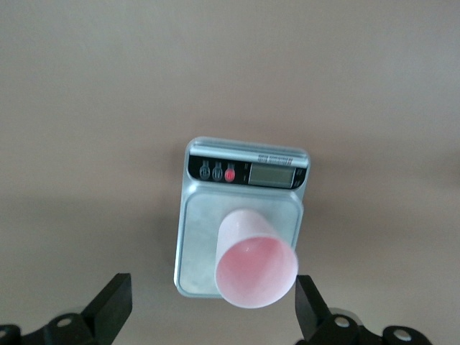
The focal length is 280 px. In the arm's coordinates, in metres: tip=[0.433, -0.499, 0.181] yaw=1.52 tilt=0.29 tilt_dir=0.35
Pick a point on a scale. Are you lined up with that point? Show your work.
Scale: at (231, 175)
Spot straight below the gripper: (205, 179)
Error right in the image ~ 0.030 m
Error up in the image ~ 0.003 m
Image right, in the arm's axes = (cos(yaw), sin(yaw)) = (cos(1.52), sin(1.52)) = (0.051, 0.999)
Image up, in the arm's axes = (-sin(yaw), cos(yaw)) = (-0.999, 0.051)
Move = error right * image right + error up * image up = 0.030 * (0.051, 0.999) + 0.003 * (-0.999, 0.051) = (-0.001, 0.030) m
New position = tip + move = (0.433, -0.499) + (-0.001, 0.030) = (0.432, -0.469) m
Distance to move = sqrt((-0.001)**2 + 0.030**2) = 0.030 m
Lined up (within 0.02 m)? 0.030 >= 0.02, so no
